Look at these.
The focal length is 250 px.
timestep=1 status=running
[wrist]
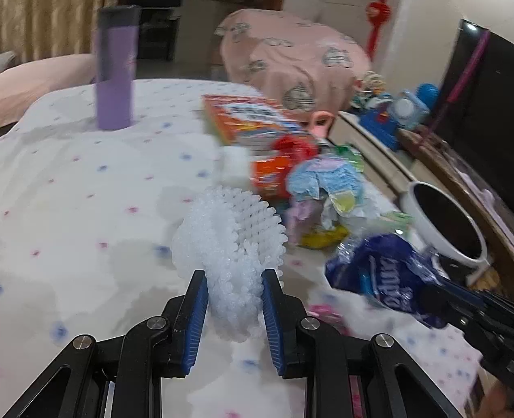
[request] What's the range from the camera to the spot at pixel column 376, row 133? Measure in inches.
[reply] 47.9 inches
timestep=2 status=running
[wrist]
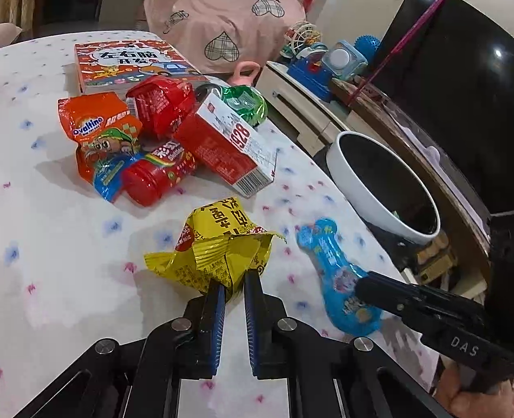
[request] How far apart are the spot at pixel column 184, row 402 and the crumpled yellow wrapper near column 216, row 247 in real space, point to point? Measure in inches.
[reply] 3.4 inches
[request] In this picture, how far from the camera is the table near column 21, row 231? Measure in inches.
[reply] 4.3 inches
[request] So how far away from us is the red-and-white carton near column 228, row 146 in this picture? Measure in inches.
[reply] 7.2 inches
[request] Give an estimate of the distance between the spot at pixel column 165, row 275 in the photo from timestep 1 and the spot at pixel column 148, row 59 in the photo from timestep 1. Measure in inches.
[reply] 143.4 inches
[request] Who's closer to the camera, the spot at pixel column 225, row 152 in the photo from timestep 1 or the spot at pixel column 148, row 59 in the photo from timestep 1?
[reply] the spot at pixel column 225, row 152 in the photo from timestep 1
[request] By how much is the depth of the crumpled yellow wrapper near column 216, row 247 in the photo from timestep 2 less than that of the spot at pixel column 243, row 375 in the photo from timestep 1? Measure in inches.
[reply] 1.5 inches
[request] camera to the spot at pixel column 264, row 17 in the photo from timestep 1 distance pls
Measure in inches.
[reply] 61.9 inches
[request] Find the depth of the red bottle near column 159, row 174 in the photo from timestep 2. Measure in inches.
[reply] 6.4 inches
